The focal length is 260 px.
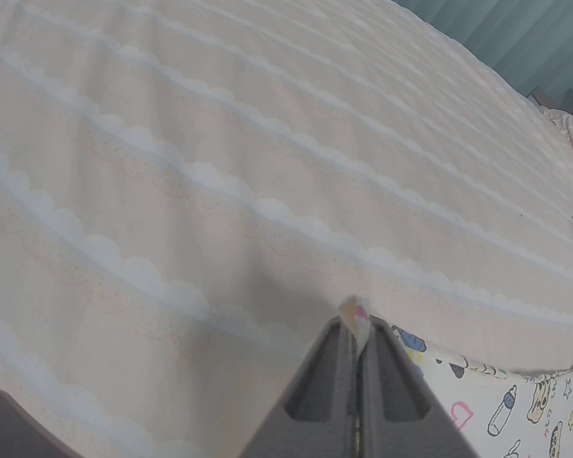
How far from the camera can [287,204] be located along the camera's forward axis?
18.9 cm

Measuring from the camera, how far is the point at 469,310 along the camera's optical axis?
0.187 metres

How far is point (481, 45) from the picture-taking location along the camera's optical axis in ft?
2.581

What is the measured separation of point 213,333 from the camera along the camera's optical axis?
5.62 inches

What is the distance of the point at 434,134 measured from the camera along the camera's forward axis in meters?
0.289

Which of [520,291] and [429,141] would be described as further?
[429,141]

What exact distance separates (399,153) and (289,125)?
0.121 meters

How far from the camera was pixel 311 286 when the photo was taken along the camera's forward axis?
0.168 meters

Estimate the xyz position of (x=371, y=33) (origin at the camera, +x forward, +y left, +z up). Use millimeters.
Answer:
(390, -144, 369)

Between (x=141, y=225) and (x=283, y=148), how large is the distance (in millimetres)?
120

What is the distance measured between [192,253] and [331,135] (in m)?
0.159

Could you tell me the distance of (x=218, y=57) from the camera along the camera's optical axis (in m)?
0.239

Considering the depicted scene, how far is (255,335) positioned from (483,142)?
431 millimetres

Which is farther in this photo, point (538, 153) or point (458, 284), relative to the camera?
point (538, 153)

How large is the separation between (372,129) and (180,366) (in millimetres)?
261

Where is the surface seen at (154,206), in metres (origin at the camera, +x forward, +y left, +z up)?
(0.163, 0.084, 0.012)

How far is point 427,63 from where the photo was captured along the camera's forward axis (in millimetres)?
416

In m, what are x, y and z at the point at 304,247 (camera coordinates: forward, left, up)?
(0.179, -0.012, -0.012)

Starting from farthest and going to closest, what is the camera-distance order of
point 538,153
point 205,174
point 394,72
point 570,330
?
point 538,153 > point 394,72 > point 570,330 > point 205,174

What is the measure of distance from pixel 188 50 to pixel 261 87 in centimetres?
9.1

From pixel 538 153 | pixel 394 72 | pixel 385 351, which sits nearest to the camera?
pixel 385 351

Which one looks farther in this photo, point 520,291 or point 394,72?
point 394,72

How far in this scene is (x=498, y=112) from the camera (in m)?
0.440
